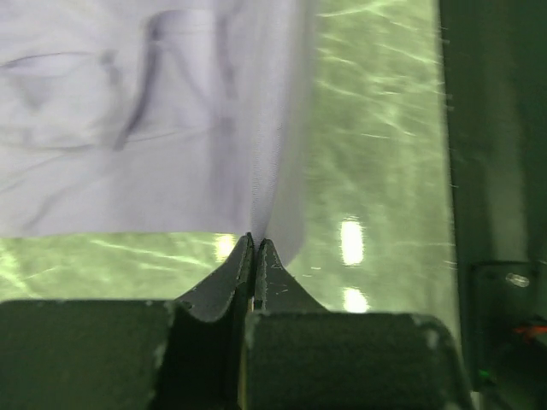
If I'm looking through this camera, how far away is pixel x=182, y=155? A rough figure will do. Spell it out. -> thirty-one centimetres
Guess how far pixel x=510, y=292 is from the lens. A rough figure will do. Spell it out. -> thirty centimetres
What distance is there between pixel x=182, y=155 and pixel x=49, y=94? A rough figure will do. Spell it out. -> fourteen centimetres
How far is pixel x=49, y=94 from me, looking through this camera? A rough figure will do. Spell it out. -> thirty-one centimetres
Give me the depth of pixel x=457, y=329. A rough figure will do. Spell it out. -> thirty-one centimetres
From pixel x=510, y=292, how far is pixel x=260, y=31? A rough figure will do. Spell it out. -> thirty-three centimetres
